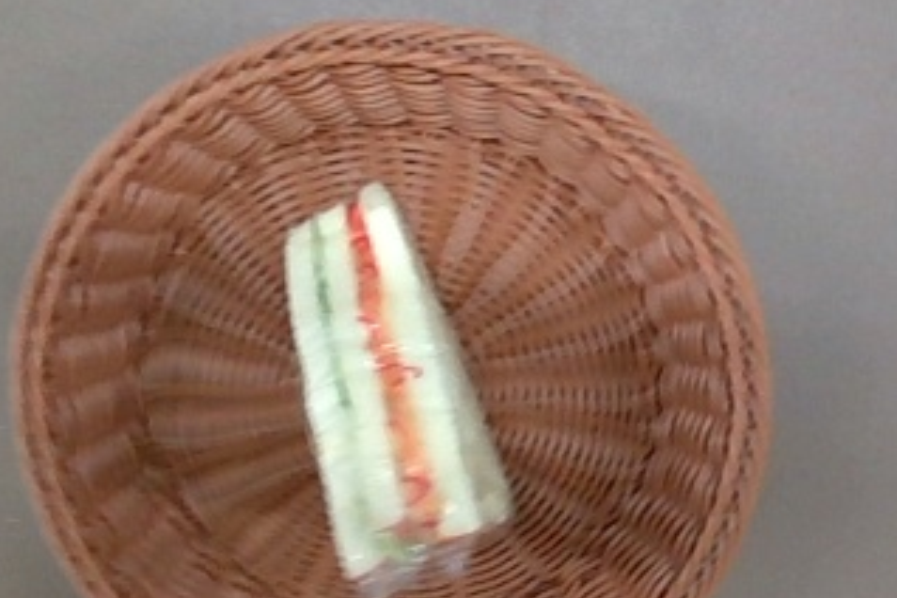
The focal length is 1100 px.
<question>Claim one says the basket at (x=136, y=497) is the smaller object; claim two says the sandwich at (x=387, y=399) is the smaller object. Which is wrong, claim two or claim one?</question>
<answer>claim one</answer>
<question>With only a small cloth at hand, which would be easier to cover completely, the basket at (x=136, y=497) or the sandwich at (x=387, y=399)?</question>
<answer>the sandwich</answer>
